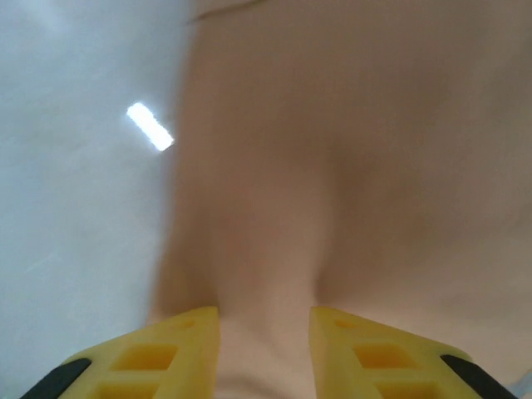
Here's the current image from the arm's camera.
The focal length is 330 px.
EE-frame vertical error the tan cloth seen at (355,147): 5.0 cm up
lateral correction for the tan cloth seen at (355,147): 2.2 cm to the right
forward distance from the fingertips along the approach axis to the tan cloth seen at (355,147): 0.7 cm
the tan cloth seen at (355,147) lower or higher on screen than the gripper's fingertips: higher
